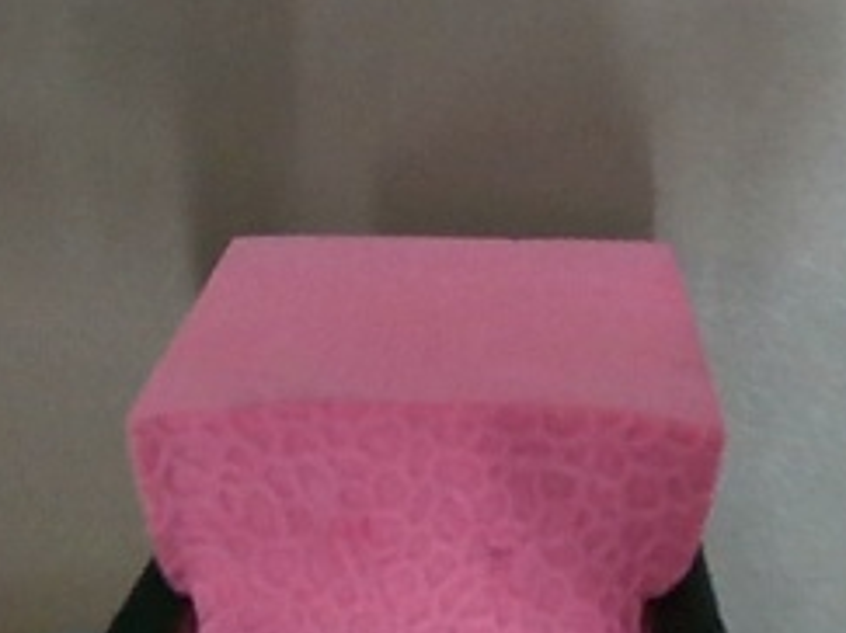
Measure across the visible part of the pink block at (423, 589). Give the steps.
True span ~ 4.8 cm
Edges: (186, 589), (663, 589)
Span in pixels = 663 - 186 = 477 px
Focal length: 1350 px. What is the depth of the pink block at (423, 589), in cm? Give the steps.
Depth = focal length * true span / span in pixels = 1350 * 4.8 / 477 = 13.6 cm
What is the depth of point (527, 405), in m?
0.127
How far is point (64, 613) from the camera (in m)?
0.214
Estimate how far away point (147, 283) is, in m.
0.200
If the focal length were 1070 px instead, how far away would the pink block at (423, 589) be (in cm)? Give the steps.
Depth = focal length * true span / span in pixels = 1070 * 4.8 / 477 = 10.8 cm
